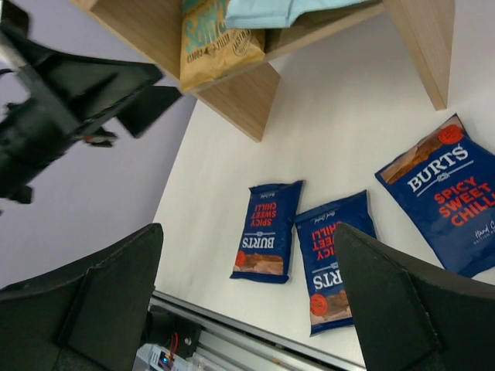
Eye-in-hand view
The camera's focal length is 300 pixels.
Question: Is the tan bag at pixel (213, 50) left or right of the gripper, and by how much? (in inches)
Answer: 2.2in to the left

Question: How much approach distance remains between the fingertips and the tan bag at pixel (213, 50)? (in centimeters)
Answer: approx. 39.8cm

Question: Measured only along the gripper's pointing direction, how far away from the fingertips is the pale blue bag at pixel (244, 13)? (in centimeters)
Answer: approx. 32.9cm

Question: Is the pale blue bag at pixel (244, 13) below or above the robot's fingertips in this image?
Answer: above

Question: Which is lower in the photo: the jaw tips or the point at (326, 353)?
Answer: the point at (326, 353)

